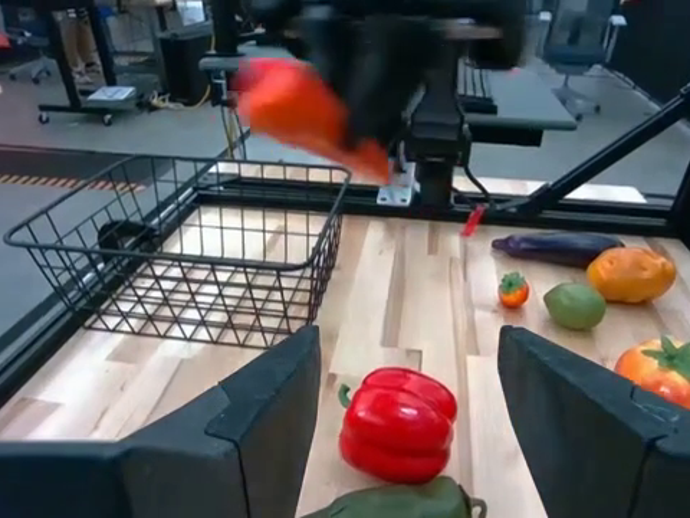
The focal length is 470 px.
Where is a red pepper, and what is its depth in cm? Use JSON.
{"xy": [396, 436], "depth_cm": 31.8}
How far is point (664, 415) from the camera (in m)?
0.064
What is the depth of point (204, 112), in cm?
420.0
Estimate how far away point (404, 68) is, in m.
0.269
